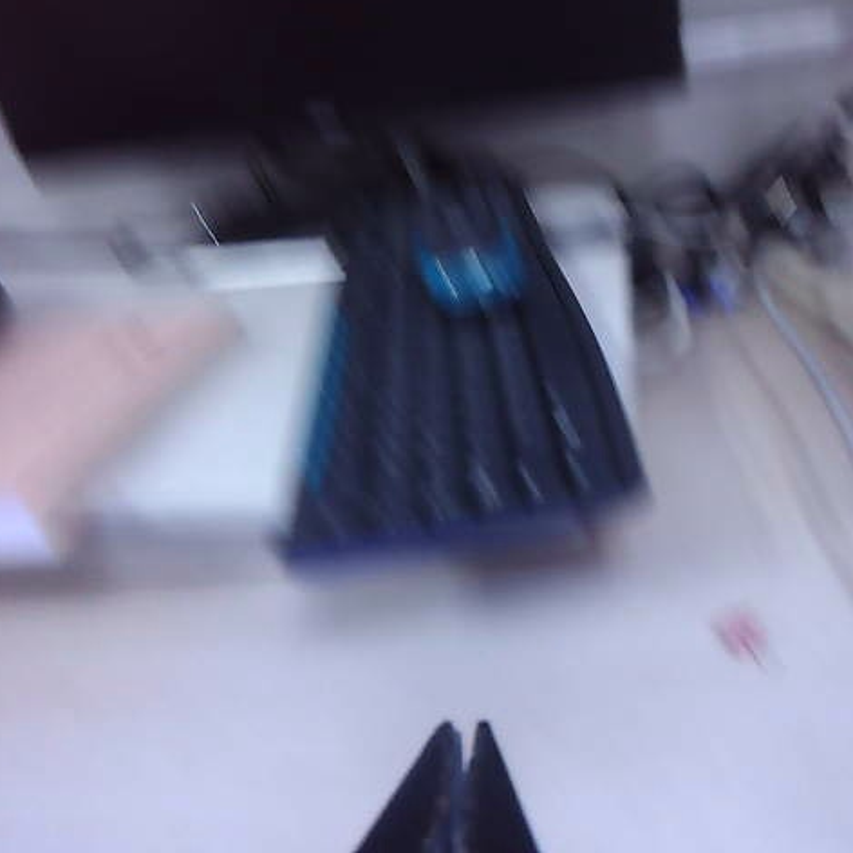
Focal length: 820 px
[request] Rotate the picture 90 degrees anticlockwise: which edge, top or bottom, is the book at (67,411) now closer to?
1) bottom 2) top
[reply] 1)
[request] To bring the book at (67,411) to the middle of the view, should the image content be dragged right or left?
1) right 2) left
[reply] 1)
